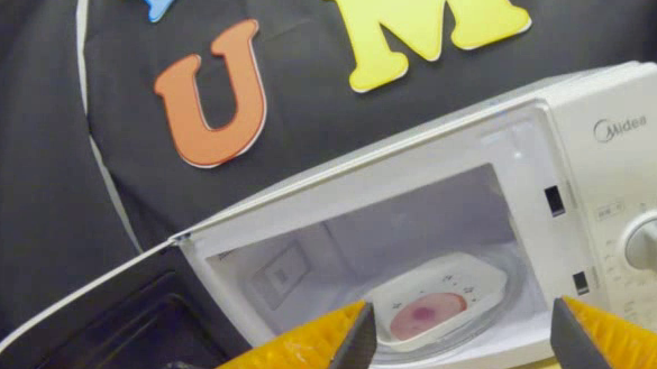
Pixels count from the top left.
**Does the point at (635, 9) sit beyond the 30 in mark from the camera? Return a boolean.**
false

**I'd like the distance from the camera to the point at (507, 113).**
6.2 in

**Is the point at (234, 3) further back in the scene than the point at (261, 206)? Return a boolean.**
true

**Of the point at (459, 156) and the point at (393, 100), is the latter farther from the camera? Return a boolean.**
true

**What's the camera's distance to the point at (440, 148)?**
7.0 in

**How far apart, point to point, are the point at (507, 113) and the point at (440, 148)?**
1.6 in

